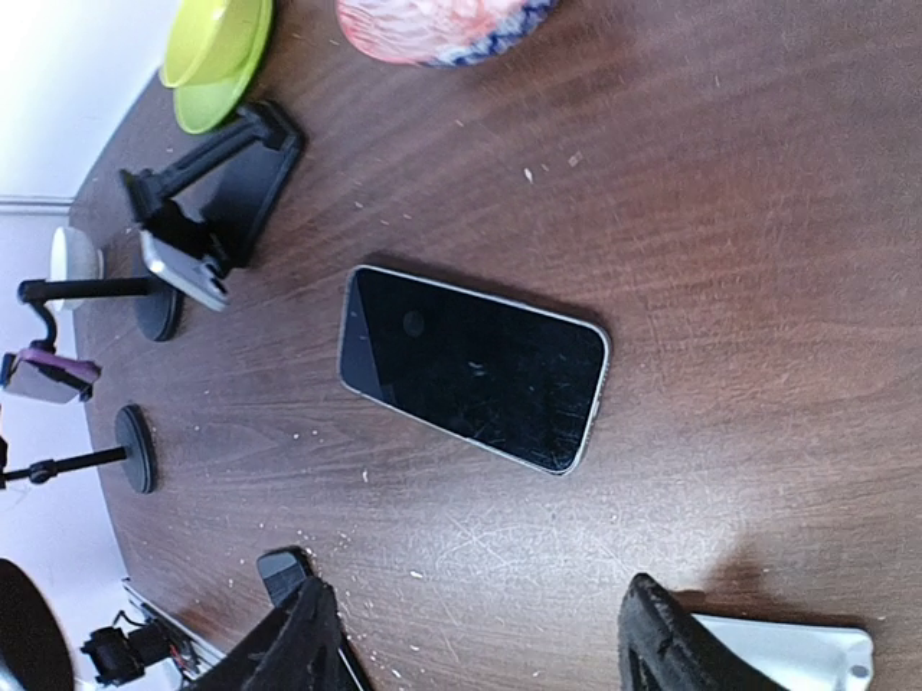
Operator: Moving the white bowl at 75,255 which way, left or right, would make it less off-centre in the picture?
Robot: Right
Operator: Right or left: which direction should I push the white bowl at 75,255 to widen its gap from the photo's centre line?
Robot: Left
